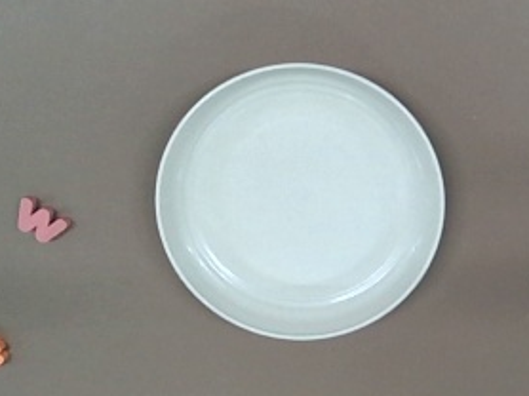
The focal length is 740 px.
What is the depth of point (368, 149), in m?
0.514
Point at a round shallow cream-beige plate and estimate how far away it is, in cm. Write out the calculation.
Location: (299, 198)
Opposite edges: (156, 202), (444, 202)
Size in pixels = 444 - 156 = 288 px
Physical size ≈ 19.8 cm
Distance from the camera = focal length × physical size / size in pixels = 740 × 19.8 / 288 = 50.9 cm
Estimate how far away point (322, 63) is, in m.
0.505
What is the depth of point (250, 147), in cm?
51.2
